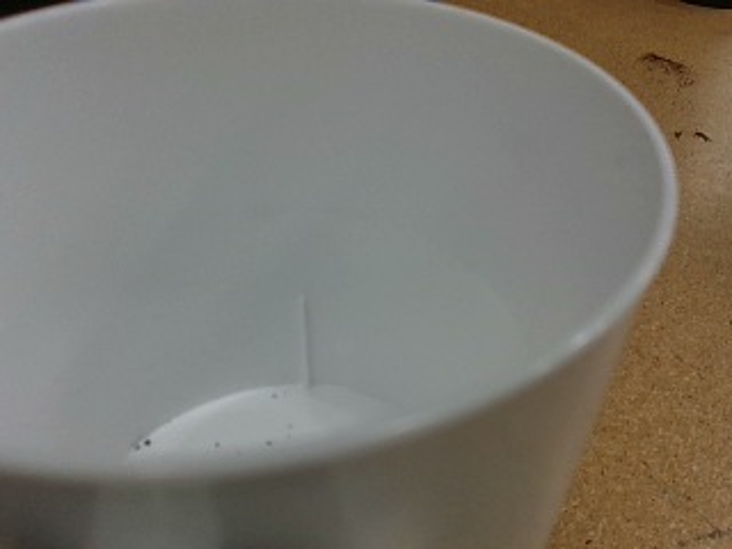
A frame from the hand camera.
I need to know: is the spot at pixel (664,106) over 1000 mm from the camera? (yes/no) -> No.
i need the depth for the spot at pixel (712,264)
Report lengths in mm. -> Around 380 mm.
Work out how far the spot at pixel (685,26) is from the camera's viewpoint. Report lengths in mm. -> Around 668 mm.
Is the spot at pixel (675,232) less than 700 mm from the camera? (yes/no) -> Yes.
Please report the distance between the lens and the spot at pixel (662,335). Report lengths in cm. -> Around 33.5 cm.
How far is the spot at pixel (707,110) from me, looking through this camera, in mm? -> Around 527 mm.
